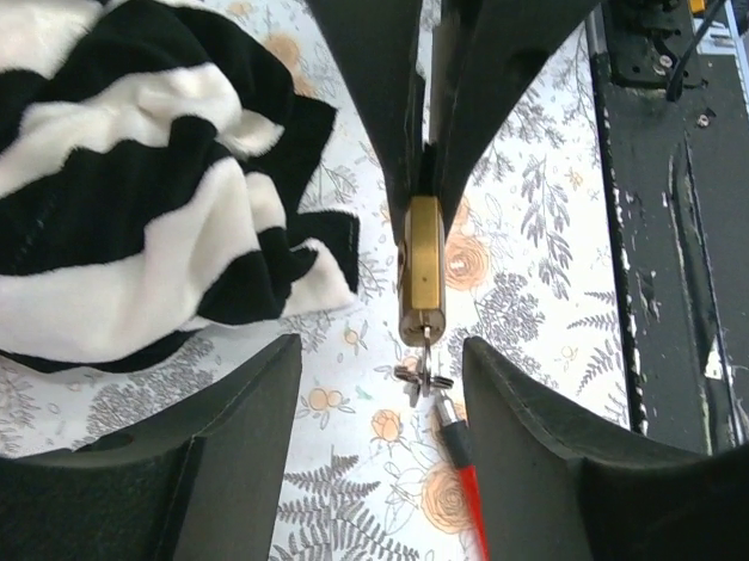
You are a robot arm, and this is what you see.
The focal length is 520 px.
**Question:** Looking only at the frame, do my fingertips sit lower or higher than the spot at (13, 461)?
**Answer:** higher

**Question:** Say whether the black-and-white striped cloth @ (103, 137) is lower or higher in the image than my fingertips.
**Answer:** higher

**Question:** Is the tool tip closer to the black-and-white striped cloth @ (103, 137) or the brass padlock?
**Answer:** brass padlock

